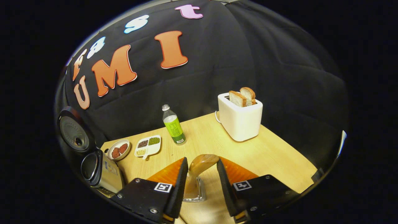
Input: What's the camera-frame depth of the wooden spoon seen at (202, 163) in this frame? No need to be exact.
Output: 13 cm
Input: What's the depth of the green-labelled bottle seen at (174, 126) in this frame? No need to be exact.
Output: 39 cm
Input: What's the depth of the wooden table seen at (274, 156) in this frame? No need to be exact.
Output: 25 cm
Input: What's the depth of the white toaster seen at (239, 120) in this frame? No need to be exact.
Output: 31 cm
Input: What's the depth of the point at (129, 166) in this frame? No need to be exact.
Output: 33 cm
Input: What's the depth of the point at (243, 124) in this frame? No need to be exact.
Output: 32 cm
